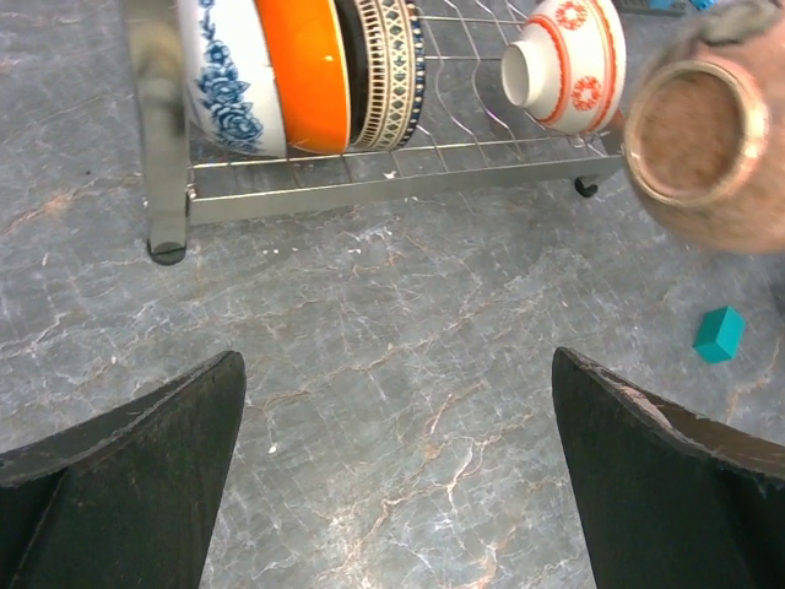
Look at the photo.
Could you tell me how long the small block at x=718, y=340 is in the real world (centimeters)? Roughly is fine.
6 centimeters
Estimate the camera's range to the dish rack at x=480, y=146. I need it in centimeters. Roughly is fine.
48 centimeters
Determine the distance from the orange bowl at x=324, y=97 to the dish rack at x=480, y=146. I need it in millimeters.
226 millimeters
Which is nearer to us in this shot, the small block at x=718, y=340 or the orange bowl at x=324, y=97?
The orange bowl
